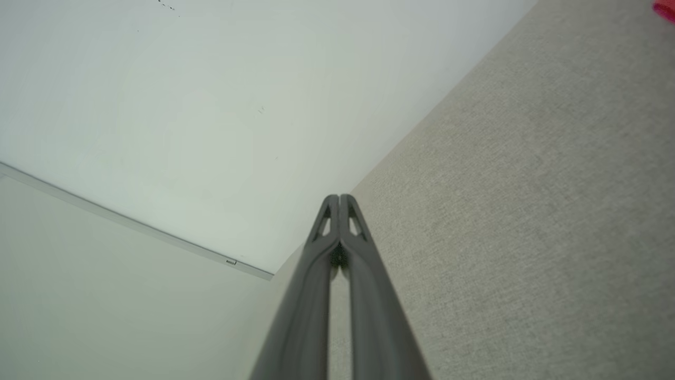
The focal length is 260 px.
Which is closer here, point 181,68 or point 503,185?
point 503,185

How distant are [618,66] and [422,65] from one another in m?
0.39

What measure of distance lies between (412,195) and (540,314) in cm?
18.5

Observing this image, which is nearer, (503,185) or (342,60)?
(503,185)

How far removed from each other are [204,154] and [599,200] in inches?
30.52

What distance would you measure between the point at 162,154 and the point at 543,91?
0.85 m

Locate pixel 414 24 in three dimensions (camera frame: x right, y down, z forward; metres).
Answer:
(0.148, -0.309, 0.487)

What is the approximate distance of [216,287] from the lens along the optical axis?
976mm

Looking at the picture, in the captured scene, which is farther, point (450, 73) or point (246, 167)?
point (246, 167)

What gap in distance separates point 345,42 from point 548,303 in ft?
1.72

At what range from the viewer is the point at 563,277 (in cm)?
15.3

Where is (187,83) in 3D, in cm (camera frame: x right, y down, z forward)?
(-34.8, -24.1, 59.7)

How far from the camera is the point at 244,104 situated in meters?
0.61

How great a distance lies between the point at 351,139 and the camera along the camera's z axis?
0.65m

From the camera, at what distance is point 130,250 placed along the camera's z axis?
0.89 meters

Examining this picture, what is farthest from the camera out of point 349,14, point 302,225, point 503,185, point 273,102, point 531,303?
point 302,225

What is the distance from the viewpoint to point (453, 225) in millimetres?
241

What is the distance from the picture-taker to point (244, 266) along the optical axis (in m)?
1.03

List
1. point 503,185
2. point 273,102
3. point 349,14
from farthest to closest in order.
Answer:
point 273,102 > point 349,14 > point 503,185

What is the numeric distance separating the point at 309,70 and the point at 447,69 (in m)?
0.29

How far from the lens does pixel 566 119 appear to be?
0.20 m

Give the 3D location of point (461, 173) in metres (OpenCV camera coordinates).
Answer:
(0.128, -0.014, 0.266)

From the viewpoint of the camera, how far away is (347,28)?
0.50 m
